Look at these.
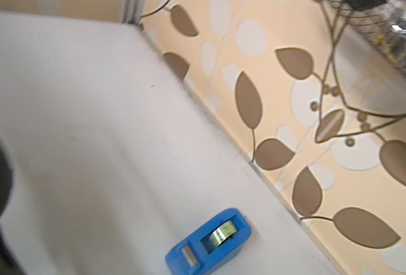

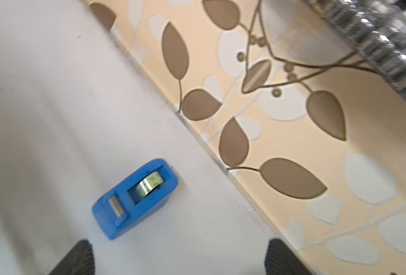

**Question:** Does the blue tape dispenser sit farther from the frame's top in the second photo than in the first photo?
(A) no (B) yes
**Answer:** (A)

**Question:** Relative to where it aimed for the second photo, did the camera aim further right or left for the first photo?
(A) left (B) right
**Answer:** (A)

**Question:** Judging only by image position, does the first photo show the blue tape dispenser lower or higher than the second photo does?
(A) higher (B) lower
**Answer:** (B)

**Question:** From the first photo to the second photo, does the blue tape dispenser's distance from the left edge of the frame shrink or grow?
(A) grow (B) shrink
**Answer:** (B)

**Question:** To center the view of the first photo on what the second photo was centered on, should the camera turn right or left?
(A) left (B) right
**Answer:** (B)

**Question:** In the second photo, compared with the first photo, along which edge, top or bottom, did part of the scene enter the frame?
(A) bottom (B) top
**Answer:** (A)

